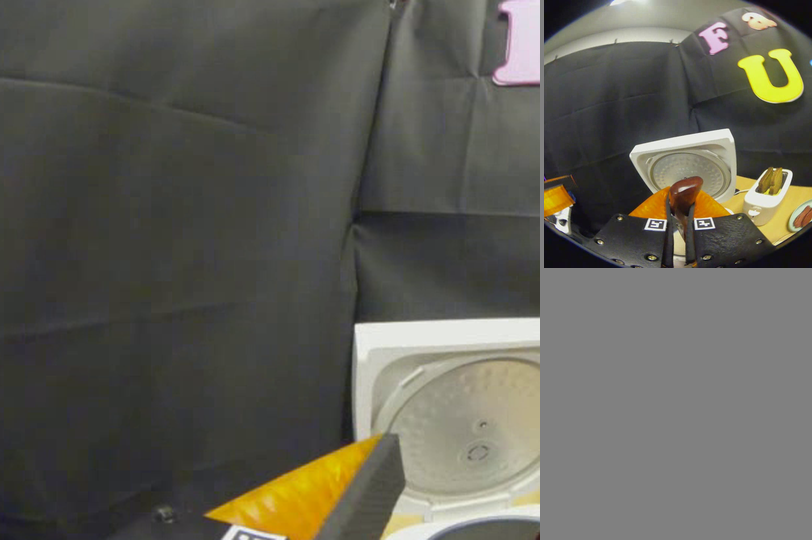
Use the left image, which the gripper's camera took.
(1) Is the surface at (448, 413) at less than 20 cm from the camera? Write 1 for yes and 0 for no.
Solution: 0
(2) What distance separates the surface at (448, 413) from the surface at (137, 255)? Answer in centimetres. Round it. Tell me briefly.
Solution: About 58 cm.
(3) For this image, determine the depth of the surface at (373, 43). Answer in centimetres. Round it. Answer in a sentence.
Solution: The depth is 101 cm.
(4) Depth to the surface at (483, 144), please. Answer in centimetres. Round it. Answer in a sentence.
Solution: The depth is 83 cm.
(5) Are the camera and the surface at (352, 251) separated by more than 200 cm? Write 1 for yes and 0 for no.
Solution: 0
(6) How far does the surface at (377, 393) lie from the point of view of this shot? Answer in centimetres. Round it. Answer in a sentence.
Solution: The camera is 30 cm from the surface at (377, 393).
